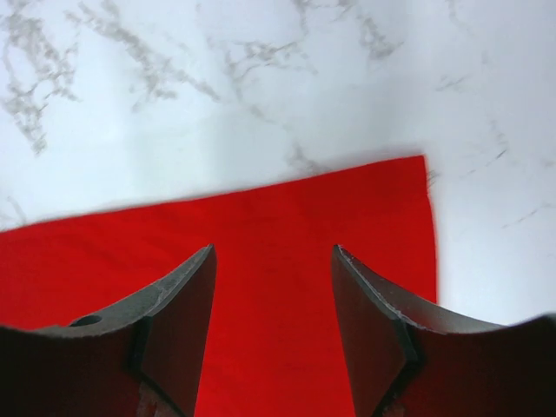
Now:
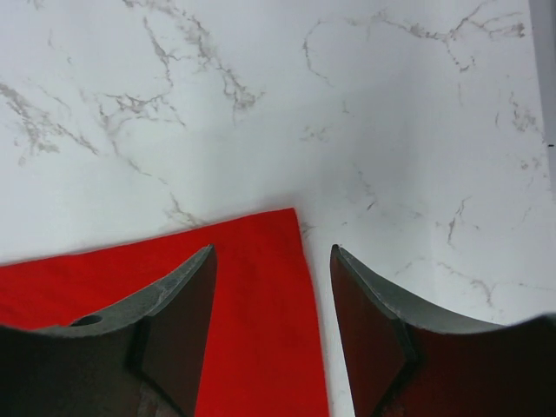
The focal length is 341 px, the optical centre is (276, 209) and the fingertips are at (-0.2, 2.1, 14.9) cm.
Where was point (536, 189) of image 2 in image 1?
out of view
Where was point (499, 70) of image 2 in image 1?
out of view
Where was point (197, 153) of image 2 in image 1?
[326, 101]
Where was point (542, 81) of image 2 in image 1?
out of view
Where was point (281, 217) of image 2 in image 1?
[407, 165]
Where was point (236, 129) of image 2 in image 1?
[370, 78]
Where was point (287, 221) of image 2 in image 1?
[415, 169]
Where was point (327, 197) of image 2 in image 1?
[456, 146]
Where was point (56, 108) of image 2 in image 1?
[179, 54]
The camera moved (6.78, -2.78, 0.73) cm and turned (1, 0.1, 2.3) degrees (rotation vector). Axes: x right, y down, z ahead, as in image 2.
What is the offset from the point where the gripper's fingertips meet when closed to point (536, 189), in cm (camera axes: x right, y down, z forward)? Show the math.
Match in image 1: out of view, so can't triangulate
Depth by eye ≈ 14.7 cm
Right of the camera ≈ 11.4 cm
Down from the camera ≈ -0.9 cm
From the fingertips = (right, down, depth) - fingertips = (11.4, -0.9, 14.7) - (-0.2, 2.1, 14.9) = (11.6, -3.0, -0.2) cm
Would the fingertips close on that exact spot? no
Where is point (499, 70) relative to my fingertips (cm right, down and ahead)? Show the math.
Match in image 1: out of view, so can't triangulate
Depth by eye ≈ 14.3 cm
Right of the camera ≈ 9.5 cm
Down from the camera ≈ -5.9 cm
From the fingertips = (right, down, depth) - fingertips = (9.5, -5.9, 14.3) - (-0.2, 2.1, 14.9) = (9.7, -8.0, -0.6) cm
Would the fingertips close on that exact spot? no
